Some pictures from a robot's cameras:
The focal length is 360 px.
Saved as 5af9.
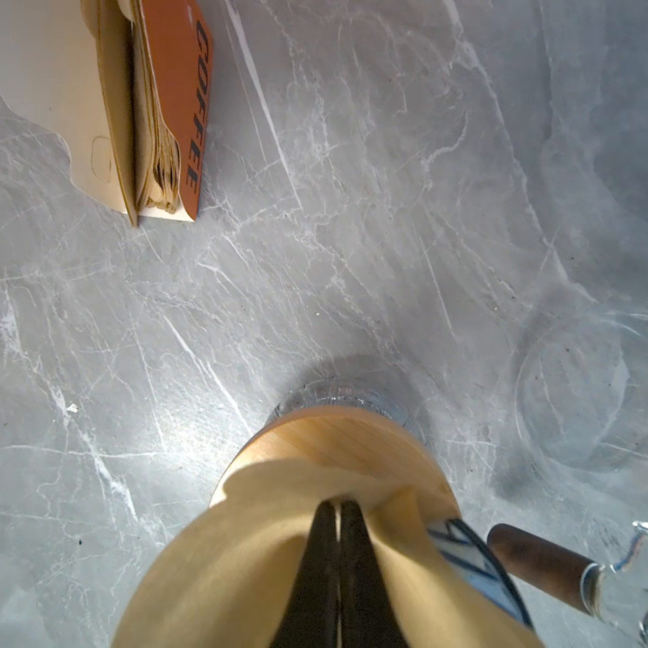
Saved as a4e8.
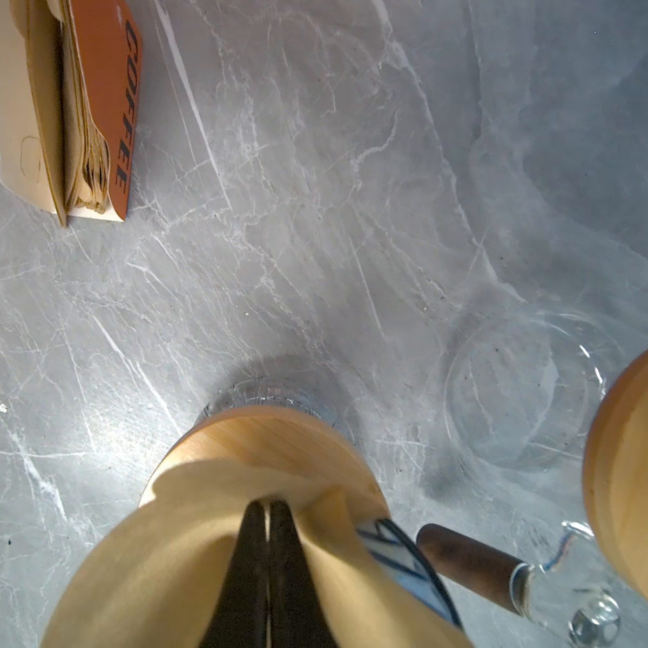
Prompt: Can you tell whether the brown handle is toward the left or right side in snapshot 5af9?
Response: right

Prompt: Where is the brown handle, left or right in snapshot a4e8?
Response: right

